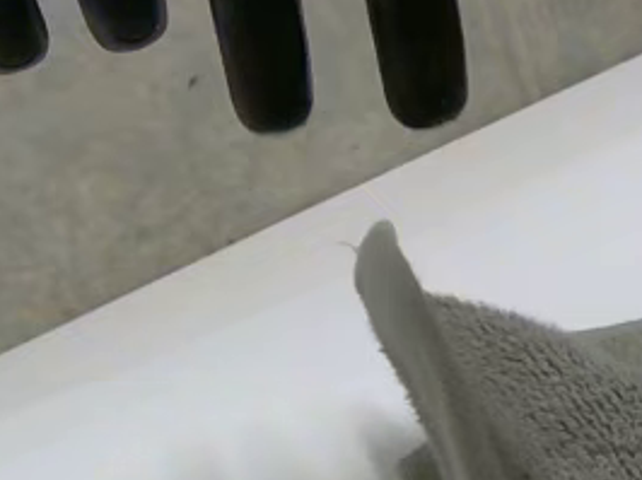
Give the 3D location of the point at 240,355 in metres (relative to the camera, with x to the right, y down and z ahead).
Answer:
(-0.033, 0.048, 0.393)

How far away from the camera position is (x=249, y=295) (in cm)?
48.1

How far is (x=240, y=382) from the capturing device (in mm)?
367

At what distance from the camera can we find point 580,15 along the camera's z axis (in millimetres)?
640

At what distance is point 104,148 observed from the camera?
0.579 metres

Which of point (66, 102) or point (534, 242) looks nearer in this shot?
point (534, 242)

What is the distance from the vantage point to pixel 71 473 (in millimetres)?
343

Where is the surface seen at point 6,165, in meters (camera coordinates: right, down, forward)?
(-0.180, -0.042, 0.568)

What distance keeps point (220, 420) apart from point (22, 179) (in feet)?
0.937

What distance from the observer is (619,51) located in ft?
2.139

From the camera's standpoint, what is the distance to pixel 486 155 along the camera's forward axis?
1.855 ft

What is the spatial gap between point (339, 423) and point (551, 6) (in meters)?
0.418

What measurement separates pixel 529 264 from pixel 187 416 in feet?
0.482

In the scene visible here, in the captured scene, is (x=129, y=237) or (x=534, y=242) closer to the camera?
(x=534, y=242)

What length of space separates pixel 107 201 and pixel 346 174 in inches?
5.87

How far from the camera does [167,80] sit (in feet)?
1.906

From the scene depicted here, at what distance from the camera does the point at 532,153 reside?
0.528 m

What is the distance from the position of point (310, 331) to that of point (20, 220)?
0.256 meters

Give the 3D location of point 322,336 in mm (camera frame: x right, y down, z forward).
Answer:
(1, 39, 382)

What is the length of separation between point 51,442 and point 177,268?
236mm
